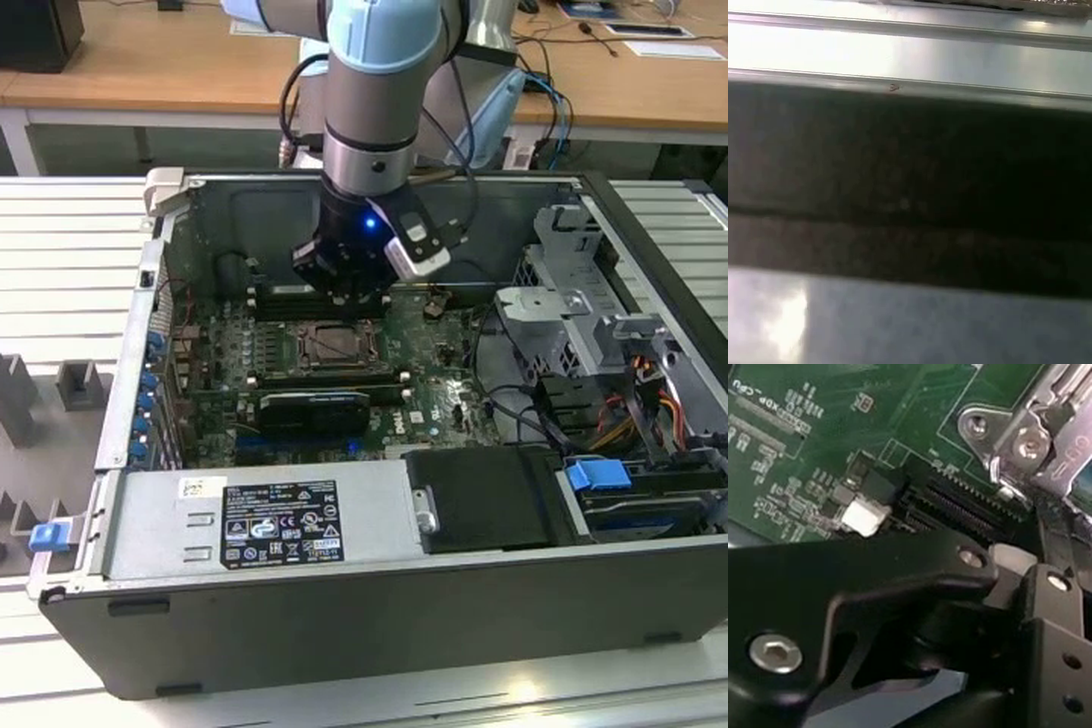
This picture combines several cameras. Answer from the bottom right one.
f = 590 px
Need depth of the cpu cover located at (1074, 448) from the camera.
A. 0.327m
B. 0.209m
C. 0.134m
C.
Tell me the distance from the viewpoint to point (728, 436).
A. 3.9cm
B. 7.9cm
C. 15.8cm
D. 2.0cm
C.
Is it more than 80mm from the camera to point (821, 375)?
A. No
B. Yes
B.
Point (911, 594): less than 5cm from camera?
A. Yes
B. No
B.
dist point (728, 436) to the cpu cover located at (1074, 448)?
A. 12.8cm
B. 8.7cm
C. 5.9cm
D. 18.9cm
B.
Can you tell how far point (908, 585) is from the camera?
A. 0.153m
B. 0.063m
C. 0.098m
C.
